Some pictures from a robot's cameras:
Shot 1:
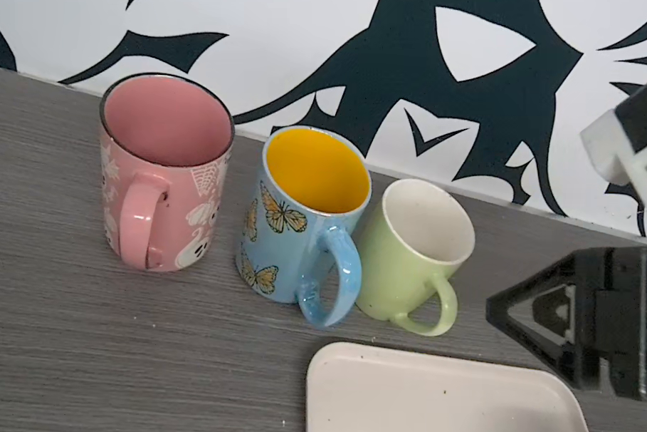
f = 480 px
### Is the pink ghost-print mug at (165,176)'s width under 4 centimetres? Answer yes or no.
no

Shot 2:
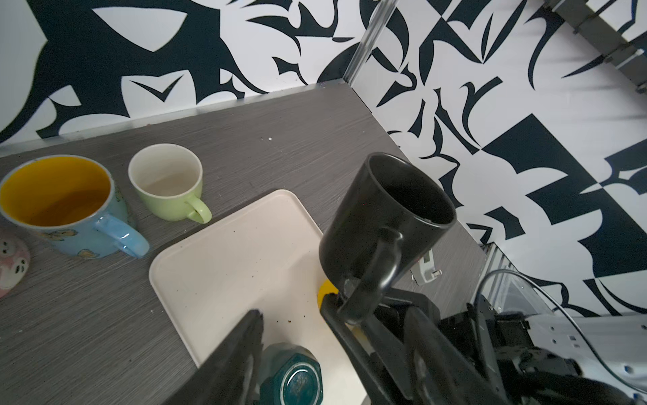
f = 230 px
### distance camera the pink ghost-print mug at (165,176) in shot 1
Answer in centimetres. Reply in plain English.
I'd say 30.3 centimetres.

